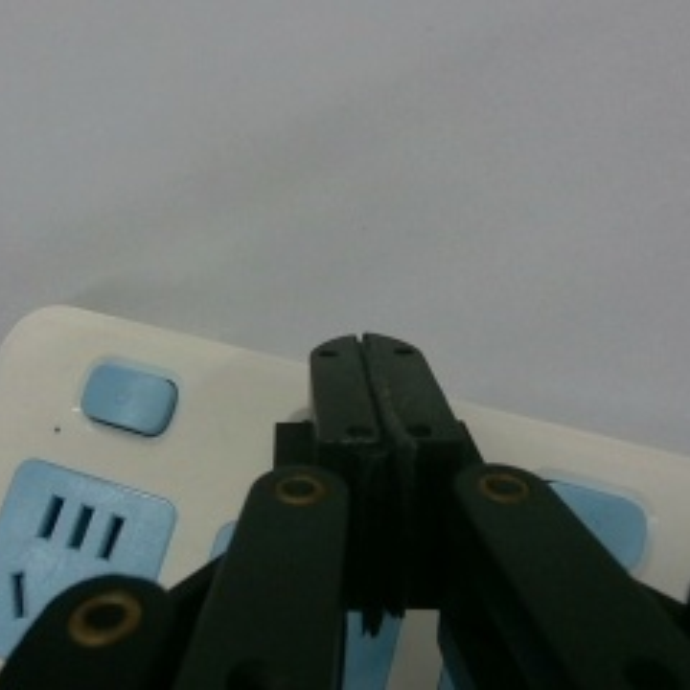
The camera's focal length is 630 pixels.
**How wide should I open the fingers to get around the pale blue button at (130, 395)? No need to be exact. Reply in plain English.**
Around 0.01 metres across.

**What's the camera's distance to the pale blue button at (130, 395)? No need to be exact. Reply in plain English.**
Around 0.12 metres.

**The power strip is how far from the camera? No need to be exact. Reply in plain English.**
The camera is 0.12 metres from the power strip.

